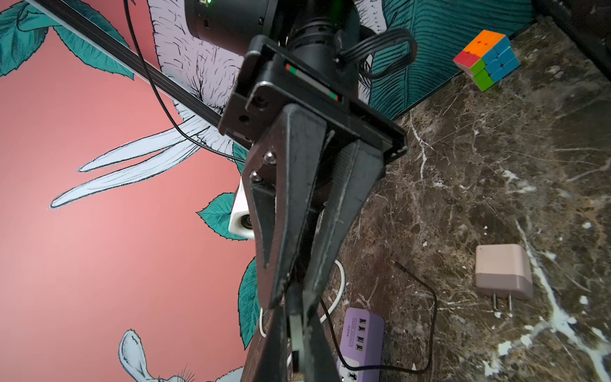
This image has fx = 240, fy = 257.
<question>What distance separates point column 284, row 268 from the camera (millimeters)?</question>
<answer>95 mm</answer>
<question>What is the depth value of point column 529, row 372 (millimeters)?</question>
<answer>223 mm</answer>
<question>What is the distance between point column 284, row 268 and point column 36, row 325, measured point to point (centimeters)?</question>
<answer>64.1 cm</answer>
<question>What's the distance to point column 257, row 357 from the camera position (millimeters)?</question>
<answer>568 mm</answer>
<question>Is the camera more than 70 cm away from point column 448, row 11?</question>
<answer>No</answer>
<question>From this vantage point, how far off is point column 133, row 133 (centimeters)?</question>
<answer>65.4 cm</answer>
